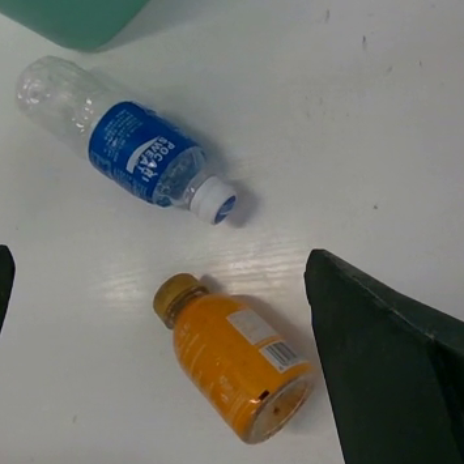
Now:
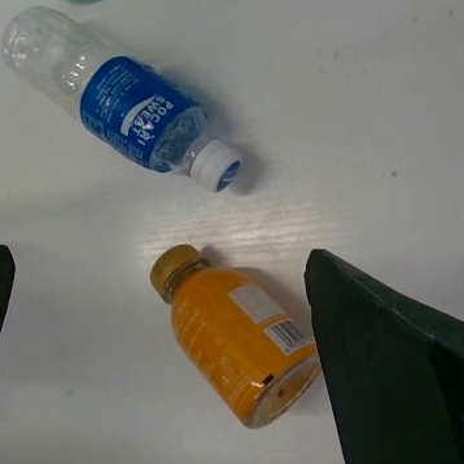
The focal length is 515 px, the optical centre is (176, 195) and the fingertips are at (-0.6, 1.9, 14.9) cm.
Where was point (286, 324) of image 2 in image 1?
[280, 345]
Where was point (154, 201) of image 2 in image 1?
[155, 235]
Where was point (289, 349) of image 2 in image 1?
[283, 367]
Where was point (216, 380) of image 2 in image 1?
[215, 398]
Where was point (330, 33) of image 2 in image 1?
[314, 81]
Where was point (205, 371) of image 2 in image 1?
[205, 390]
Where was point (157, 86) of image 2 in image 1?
[159, 129]
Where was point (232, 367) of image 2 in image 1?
[230, 385]
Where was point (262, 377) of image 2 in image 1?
[258, 393]
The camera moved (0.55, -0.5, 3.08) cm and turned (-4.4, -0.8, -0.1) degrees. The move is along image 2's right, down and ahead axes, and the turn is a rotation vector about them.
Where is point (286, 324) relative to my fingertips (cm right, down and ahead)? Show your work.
Match in image 1: (280, 345)
Lens distortion: small
Without the rotation = (280, 345) rotated by (4.4, 0.8, 0.1) degrees = (285, 304)
Disparity in y = 304 − 324 = -20 px
Pixels from centre = 304 − 195 = 109 px
Depth = (focal length × move down − pixels from centre × move ahead) ÷ disparity = (515 × (-0.5) − 109 × 3.08) ÷ (-20) = (-257.5 − 335.72) ÷ (-20) = -593.22 ÷ (-20) = 29.7 cm
Right of the camera = (x − centre x) × depth ÷ focal length = (286 − 176) × 29.7 ÷ 515 = 6.3 cm
Down from the camera = (y − centre y) × depth ÷ focal length = (324 − 195) × 29.7 ÷ 515 = 7.4 cm
From the fingertips = (right, down, depth) − fingertips = (6.3, 7.4, 29.7) − (-0.6, 1.9, 14.9) = (6.9, 5.5, 14.8) cm
Between the fingers? no
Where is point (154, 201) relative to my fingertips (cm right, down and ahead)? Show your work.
Match in image 1: (155, 235)
Lens distortion: small
Without the rotation = (155, 235) rotated by (4.4, 0.8, 0.1) degrees = (162, 195)
Disparity in x = 162 − 154 = 8 px, too small to triangulate
Depth ≈ 39.0 cm
Right of the camera = (x − centre x) × depth ÷ focal length = (154 − 176) × 39.0 ÷ 515 = -1.7 cm
Down from the camera = (y − centre y) × depth ÷ focal length = (201 − 195) × 39.0 ÷ 515 = 0.5 cm
From the fingertips = (right, down, depth) − fingertips = (-1.7, 0.5, 39.0) − (-0.6, 1.9, 14.9) = (-1.1, -1.4, 24.1) cm
Between the fingers? no
